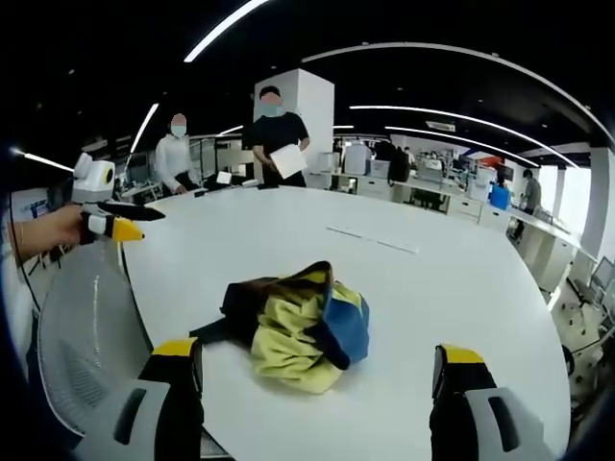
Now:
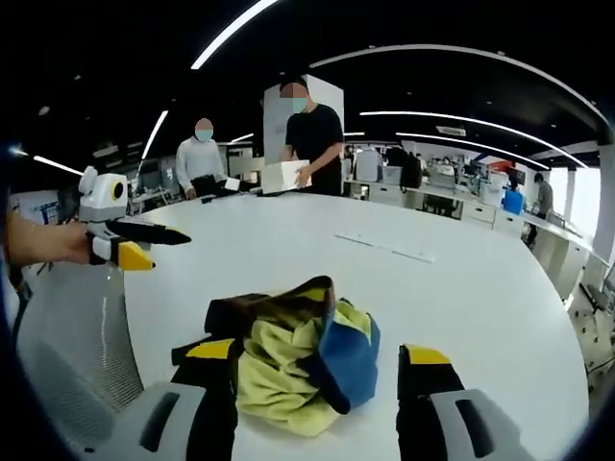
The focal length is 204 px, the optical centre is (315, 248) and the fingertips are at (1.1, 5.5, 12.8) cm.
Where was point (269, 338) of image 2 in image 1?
[283, 311]
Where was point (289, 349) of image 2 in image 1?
[299, 319]
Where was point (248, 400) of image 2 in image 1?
[267, 363]
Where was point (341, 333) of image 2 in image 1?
[339, 306]
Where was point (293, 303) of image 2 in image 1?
[297, 284]
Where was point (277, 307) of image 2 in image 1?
[284, 288]
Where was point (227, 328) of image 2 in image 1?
[241, 308]
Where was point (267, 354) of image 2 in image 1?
[280, 325]
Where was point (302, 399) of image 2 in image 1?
[310, 361]
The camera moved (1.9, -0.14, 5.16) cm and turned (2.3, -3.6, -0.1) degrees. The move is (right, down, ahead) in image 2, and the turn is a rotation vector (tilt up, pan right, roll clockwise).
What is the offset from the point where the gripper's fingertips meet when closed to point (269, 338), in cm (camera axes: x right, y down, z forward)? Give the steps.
In image 1: (283, 311)
Lens distortion: too large to triangulate
Depth by eye ~ 17.4 cm
Right of the camera ~ -4.2 cm
Down from the camera ~ 8.4 cm
Offset = (right, down, depth) - fingertips = (-4.2, 8.4, 17.4) - (1.1, 5.5, 12.8) = (-5.3, 2.9, 4.6) cm
Would the fingertips close on that exact spot? no
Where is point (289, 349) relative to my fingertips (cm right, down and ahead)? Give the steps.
In image 1: (299, 319)
Lens distortion: small
Without the rotation = (299, 319) rotated by (-2.3, 3.6, 0.1) degrees = (312, 328)
Parallax in x = 312 - 289 = 23 px
Pixels from centre = 312 - 315 = -3 px
Depth = (focal length * move right - pixels from centre * move ahead) / parallax = (204 * 1.9 - (-3) * 5.16) / 23 = (387.6 - (-15.48)) / 23 = 403.08 / 23 = 17.5 cm
Right of the camera ~ -2.4 cm
Down from the camera ~ 9.4 cm
Offset = (right, down, depth) - fingertips = (-2.4, 9.4, 17.5) - (1.1, 5.5, 12.8) = (-3.5, 3.9, 4.7) cm
Would the fingertips close on that exact spot? no
